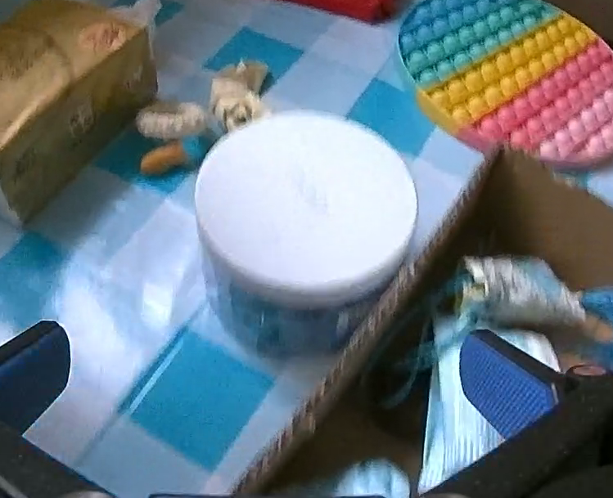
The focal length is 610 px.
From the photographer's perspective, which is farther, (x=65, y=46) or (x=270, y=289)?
(x=65, y=46)

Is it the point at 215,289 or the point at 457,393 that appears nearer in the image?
the point at 457,393

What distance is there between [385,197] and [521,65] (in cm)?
22.8

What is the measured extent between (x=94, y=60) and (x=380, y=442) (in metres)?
0.25

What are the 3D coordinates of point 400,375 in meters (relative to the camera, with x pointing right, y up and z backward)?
(0.040, -0.054, -0.252)

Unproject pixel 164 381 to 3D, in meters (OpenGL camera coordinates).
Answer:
(-0.065, -0.062, -0.274)

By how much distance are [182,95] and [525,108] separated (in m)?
0.23

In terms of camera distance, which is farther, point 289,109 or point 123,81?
point 289,109

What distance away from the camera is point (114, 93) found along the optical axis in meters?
0.34

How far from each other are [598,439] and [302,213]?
179 millimetres

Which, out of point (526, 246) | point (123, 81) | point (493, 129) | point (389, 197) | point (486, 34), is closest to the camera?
point (389, 197)

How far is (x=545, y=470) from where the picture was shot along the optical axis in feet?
0.24

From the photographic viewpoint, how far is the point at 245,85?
0.37 metres

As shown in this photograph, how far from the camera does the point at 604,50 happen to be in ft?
1.42

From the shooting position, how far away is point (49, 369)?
11.9 cm

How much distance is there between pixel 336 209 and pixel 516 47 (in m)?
0.26

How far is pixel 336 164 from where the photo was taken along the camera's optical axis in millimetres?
265

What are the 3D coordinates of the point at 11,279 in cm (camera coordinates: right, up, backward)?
(-15.5, -1.9, -29.6)

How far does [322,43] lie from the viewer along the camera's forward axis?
42.2 cm

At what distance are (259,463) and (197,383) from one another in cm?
9.1

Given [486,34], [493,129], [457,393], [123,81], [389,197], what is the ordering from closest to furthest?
[457,393] < [389,197] < [123,81] < [493,129] < [486,34]

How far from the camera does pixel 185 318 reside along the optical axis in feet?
0.96

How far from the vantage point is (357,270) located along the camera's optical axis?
0.24 m
